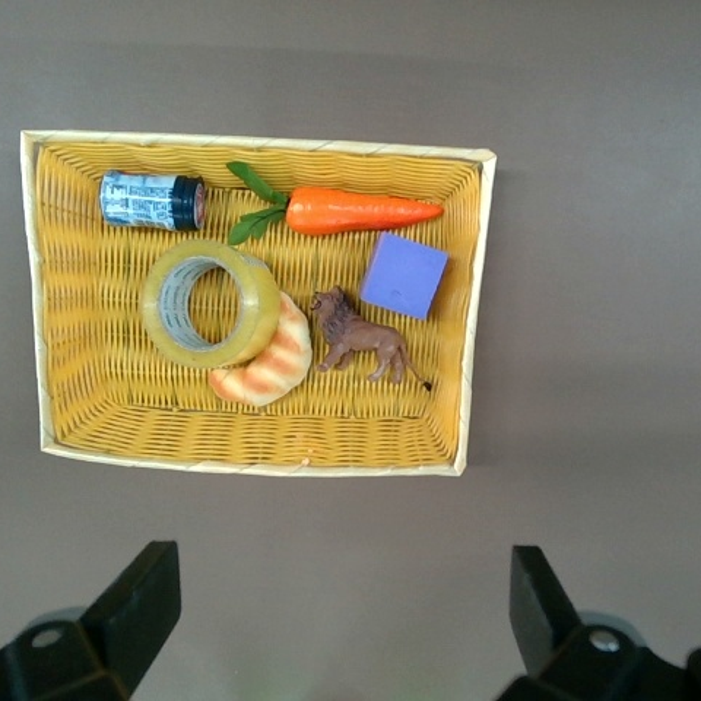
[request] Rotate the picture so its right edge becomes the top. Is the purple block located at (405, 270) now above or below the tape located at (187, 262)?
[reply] above
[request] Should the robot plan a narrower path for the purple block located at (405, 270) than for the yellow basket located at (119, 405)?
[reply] yes
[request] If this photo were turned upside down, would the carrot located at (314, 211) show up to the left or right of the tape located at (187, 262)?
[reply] left
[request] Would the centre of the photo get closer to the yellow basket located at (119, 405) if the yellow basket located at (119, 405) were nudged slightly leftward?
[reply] no
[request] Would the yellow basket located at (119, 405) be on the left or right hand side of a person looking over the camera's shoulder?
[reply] left
